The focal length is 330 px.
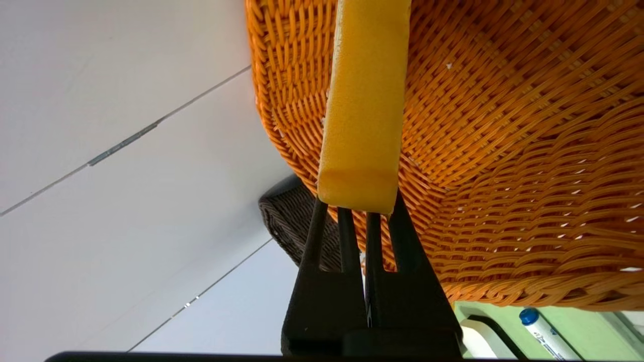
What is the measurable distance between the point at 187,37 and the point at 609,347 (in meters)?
0.349

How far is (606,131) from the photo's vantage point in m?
0.134

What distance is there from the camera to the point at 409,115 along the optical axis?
0.786 ft

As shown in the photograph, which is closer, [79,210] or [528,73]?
[528,73]

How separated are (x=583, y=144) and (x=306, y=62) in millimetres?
167

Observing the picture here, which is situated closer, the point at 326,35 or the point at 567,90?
the point at 567,90

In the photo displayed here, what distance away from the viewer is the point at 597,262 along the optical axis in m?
0.102

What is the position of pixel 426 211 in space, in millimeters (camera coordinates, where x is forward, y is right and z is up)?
(261, 81, -23)

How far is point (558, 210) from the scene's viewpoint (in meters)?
0.137

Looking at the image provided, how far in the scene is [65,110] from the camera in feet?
0.512

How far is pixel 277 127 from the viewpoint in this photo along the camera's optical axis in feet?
0.928

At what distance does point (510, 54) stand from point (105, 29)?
0.184m

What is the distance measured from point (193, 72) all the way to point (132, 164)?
0.082 meters

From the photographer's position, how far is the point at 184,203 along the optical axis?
0.338 metres

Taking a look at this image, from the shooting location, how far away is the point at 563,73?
0.143 m

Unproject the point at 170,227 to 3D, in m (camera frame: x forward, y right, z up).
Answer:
(0.367, -0.173, -0.050)

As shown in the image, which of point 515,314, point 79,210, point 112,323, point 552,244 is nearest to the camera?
point 552,244
